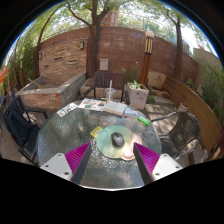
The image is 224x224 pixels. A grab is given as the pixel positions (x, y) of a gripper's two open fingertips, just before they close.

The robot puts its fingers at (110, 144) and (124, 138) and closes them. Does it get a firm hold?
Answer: Yes

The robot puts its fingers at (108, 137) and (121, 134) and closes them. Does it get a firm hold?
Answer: Yes

